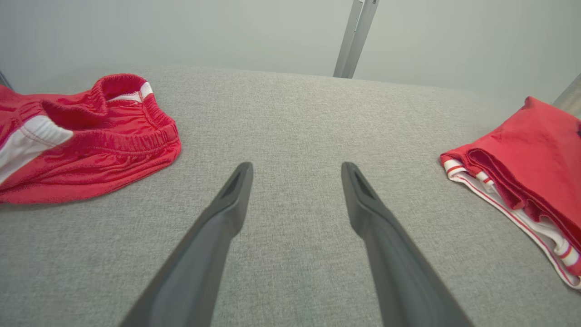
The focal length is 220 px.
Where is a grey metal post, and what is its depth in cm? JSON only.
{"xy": [356, 36], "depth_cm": 66.7}
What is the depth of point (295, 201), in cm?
19.3
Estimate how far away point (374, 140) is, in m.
0.271
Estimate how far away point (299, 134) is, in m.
0.259
